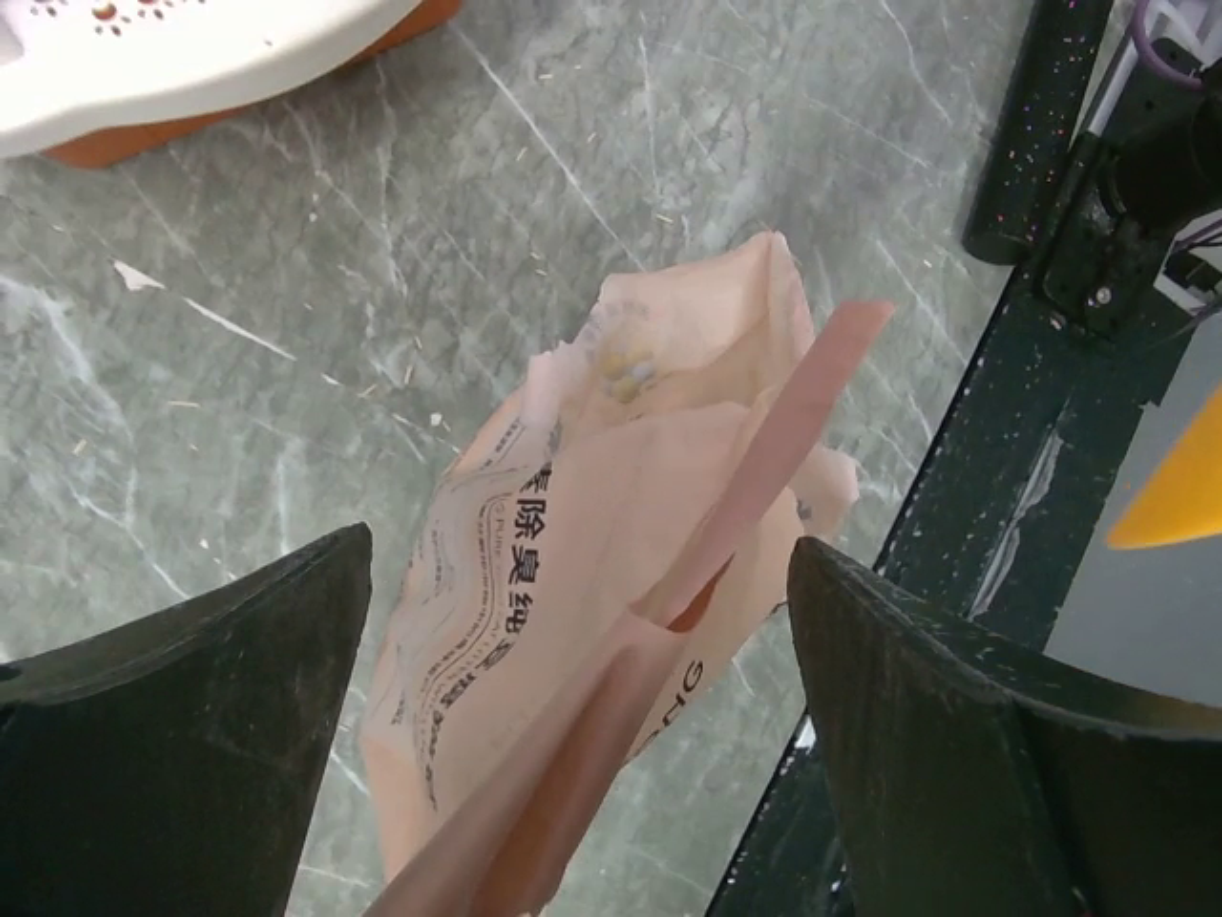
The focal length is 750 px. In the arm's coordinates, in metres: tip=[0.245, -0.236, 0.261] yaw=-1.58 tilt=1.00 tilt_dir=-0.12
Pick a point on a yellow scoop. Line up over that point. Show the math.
Yellow scoop: at (1177, 507)
Where the gripper would land: (517, 544)
Gap right in the picture ≈ 0.132 m
Gap up in the picture ≈ 0.011 m
Picture right, in the arm's axes = (cos(yaw), sin(yaw)) = (cos(-1.58), sin(-1.58)) = (-0.009, -1.000)
Picture up, in the arm's axes = (-sin(yaw), cos(yaw)) = (1.000, -0.009)
Move = gap right × picture right + gap up × picture up = 0.132 × (-0.009, -1.000) + 0.011 × (1.000, -0.009) = (0.010, -0.132) m
Target = tip + move = (0.245, -0.236) + (0.010, -0.132) = (0.255, -0.368) m
Distance to move = √(0.010² + (-0.132)²) = 0.132 m
Lined up already (within 0.02 m)? 0.132 ≥ 0.02, so no
